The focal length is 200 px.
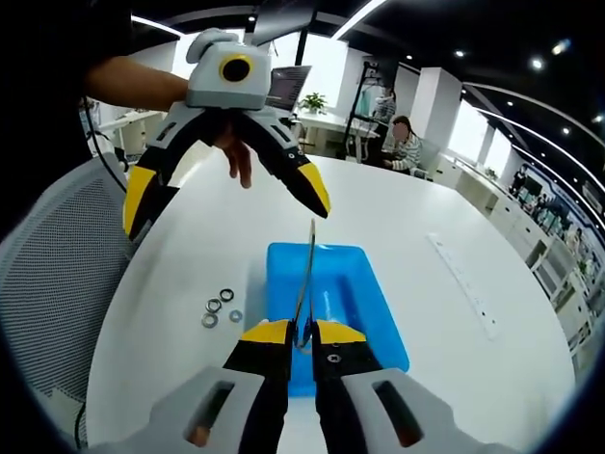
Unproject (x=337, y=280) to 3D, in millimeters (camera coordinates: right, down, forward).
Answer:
(48, 73, 271)

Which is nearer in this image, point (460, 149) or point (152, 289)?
point (152, 289)

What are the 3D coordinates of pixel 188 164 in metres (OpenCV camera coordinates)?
(-1.481, -0.816, 2.261)

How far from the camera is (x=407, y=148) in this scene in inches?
72.87

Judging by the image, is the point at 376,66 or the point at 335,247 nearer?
the point at 335,247

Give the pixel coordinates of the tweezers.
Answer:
[309,254]

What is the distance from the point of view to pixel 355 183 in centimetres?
58.4

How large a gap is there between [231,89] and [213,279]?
21.8 cm

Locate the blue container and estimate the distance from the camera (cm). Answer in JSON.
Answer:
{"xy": [357, 293], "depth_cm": 24.1}

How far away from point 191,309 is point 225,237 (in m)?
0.135

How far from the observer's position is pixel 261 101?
165mm

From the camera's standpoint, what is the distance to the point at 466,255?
1.262 ft

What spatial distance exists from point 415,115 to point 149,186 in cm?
463.9

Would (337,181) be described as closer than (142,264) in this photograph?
No

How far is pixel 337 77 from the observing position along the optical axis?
3.296 meters

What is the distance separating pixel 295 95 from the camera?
70.9cm

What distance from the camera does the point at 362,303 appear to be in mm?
227

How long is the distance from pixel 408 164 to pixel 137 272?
228.0 cm

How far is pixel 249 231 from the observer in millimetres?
327
